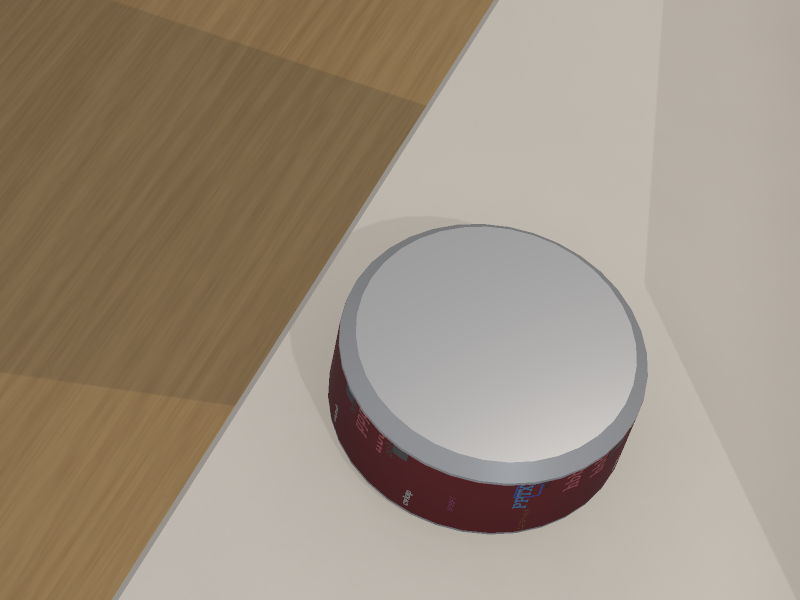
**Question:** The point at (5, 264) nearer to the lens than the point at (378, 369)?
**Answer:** No.

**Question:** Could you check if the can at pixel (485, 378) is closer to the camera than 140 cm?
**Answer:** Yes.

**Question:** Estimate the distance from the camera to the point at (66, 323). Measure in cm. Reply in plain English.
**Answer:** Approximately 158.2 cm.

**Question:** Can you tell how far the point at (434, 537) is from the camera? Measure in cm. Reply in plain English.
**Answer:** Maybe 57.1 cm.

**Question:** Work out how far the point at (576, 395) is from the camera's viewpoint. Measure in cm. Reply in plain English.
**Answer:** Somewhere near 56.2 cm.

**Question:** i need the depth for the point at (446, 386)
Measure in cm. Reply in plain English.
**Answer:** 55.8 cm from the camera.

